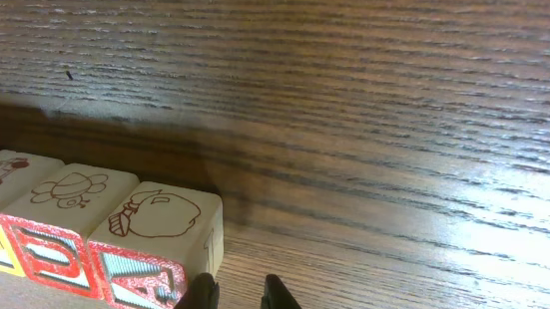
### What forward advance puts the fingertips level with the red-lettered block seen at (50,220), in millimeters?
7 mm.

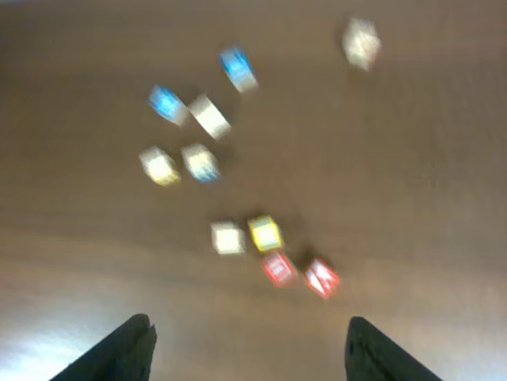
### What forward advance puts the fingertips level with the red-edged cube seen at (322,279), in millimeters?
292 mm.

